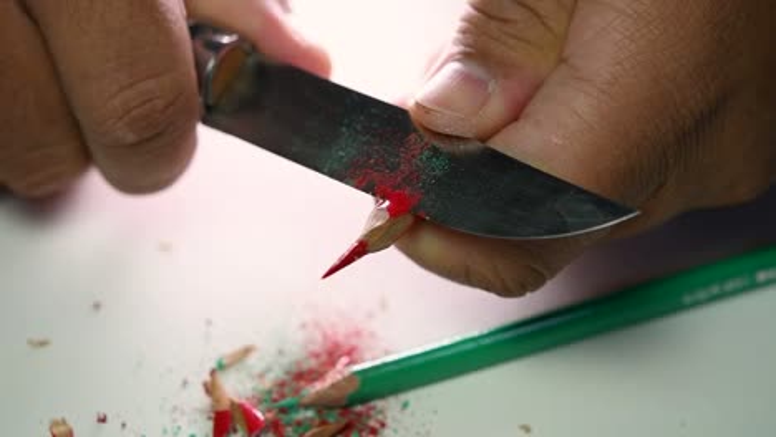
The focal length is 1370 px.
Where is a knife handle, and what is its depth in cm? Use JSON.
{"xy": [216, 60], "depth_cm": 28.9}
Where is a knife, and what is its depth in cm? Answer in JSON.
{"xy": [385, 149], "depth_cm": 26.5}
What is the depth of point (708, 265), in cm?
30.8
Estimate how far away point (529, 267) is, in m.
0.272
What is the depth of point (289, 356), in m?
0.294
